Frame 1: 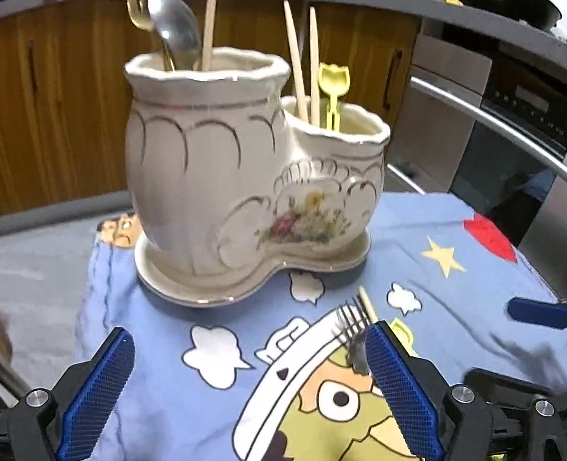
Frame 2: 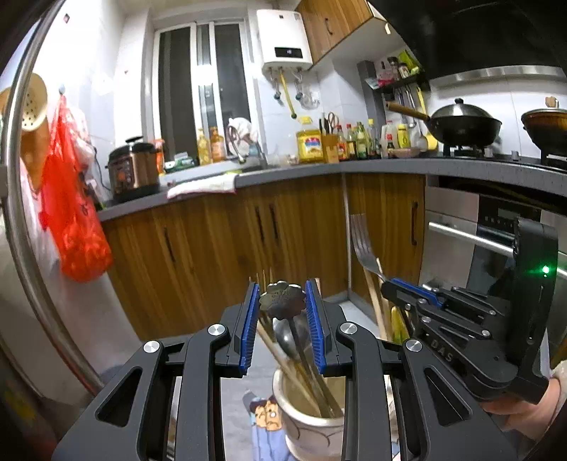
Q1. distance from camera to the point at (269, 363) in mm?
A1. 868 mm.

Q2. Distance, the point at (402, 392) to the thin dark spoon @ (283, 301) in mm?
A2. 84 mm.

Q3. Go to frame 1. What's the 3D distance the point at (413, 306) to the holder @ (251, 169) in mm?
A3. 178 mm.

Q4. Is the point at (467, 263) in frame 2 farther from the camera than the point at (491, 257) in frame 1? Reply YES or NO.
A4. YES.

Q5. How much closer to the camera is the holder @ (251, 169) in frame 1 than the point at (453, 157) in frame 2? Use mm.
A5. 319 mm.

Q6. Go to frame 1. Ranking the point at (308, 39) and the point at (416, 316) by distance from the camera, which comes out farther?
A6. The point at (308, 39).

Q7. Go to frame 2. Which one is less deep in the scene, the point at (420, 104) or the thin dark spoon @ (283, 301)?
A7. The thin dark spoon @ (283, 301).

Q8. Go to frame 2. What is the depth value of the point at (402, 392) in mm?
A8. 53 mm.

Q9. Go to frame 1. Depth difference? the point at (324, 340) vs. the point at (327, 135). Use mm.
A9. 32 mm.

